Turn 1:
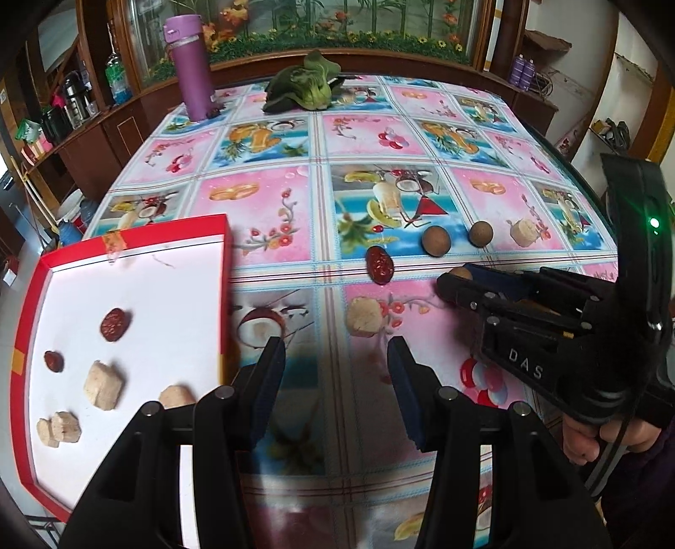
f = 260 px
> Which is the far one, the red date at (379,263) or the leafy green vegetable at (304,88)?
The leafy green vegetable.
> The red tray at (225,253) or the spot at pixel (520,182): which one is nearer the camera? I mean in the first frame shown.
The red tray at (225,253).
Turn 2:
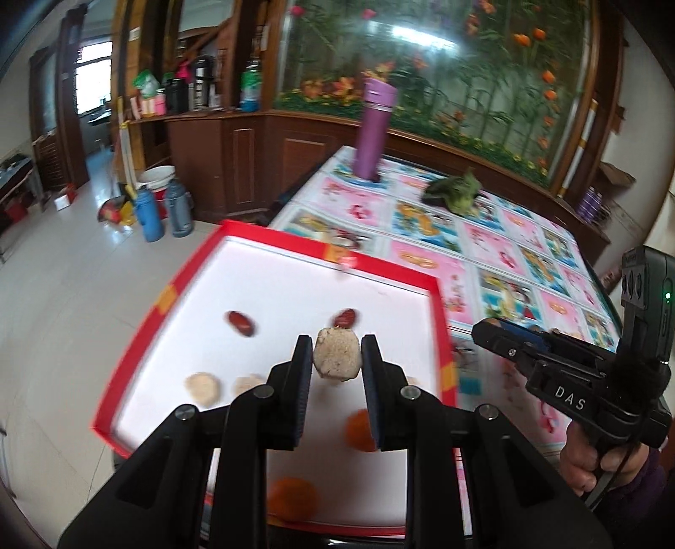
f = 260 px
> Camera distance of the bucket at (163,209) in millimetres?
1362 mm.
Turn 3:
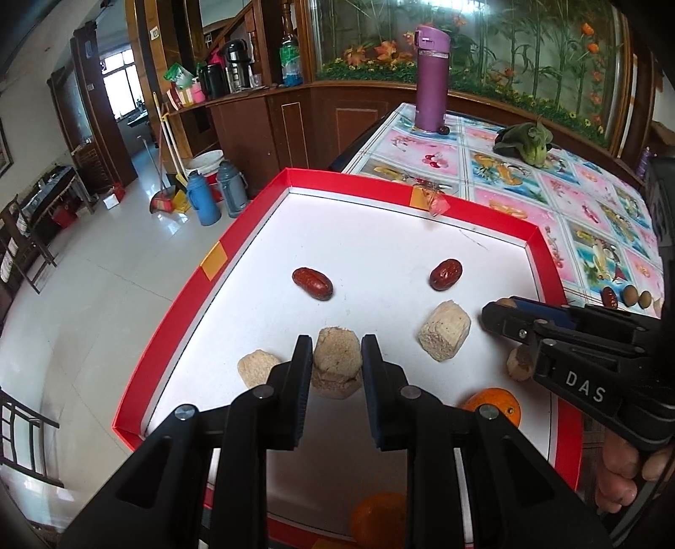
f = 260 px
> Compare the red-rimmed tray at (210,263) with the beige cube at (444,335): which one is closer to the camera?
The beige cube.
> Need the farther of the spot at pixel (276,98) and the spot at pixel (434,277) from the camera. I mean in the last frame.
The spot at pixel (276,98).
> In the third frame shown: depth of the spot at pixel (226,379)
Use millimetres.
138 mm.
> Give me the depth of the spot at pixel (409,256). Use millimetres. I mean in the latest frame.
199 mm.
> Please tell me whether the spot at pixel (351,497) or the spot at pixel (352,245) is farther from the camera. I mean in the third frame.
The spot at pixel (352,245).
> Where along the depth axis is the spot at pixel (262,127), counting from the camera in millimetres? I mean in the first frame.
323 mm.
